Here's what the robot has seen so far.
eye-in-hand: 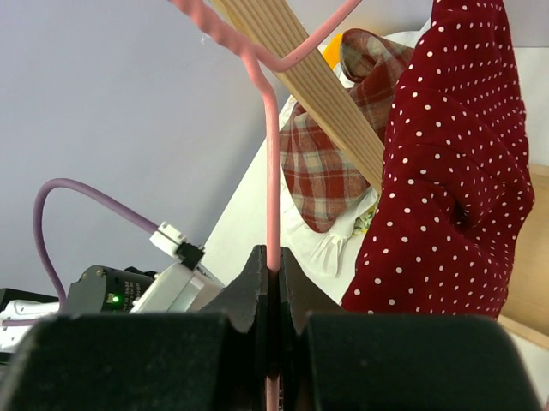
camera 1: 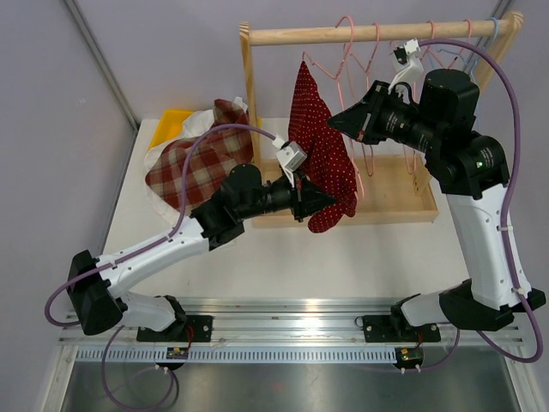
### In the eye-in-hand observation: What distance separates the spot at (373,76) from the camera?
Estimated at 0.482 m.

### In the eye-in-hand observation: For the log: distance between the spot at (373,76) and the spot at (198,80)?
That's roughly 0.480 m.

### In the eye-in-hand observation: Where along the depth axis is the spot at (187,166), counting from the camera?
Maybe 0.872 m.

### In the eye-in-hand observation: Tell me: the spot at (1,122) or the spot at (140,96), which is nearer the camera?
The spot at (1,122) is nearer.

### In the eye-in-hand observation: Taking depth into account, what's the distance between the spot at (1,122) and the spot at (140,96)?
Around 0.256 m.

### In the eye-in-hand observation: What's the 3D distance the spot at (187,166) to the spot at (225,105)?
Approximately 0.188 m.

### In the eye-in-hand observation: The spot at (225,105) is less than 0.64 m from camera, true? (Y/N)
N

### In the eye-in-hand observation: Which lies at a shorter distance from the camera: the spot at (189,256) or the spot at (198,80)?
It's the spot at (189,256).

